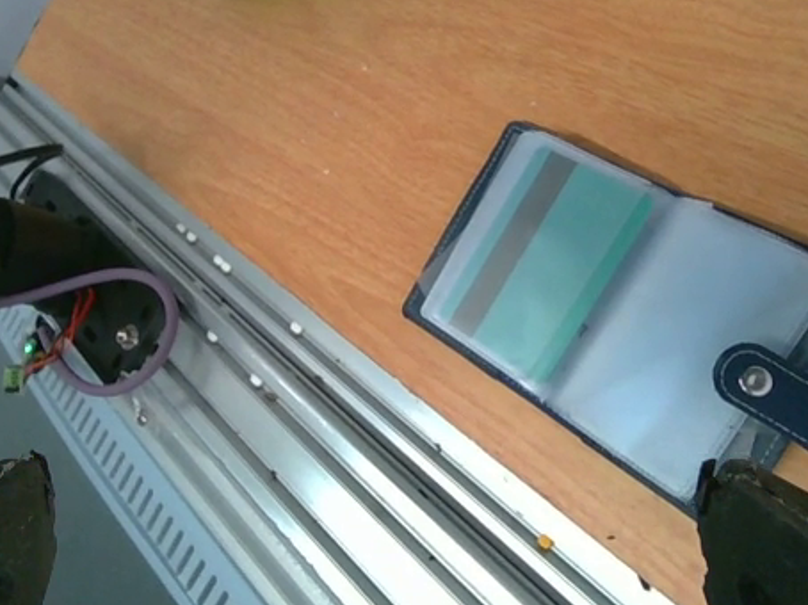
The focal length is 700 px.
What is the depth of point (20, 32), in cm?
67.8
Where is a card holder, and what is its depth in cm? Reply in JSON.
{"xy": [680, 333], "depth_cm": 25.2}
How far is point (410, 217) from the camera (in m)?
0.345
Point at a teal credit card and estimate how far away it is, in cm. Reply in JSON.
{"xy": [570, 223], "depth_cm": 28.3}
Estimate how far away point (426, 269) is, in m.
0.324
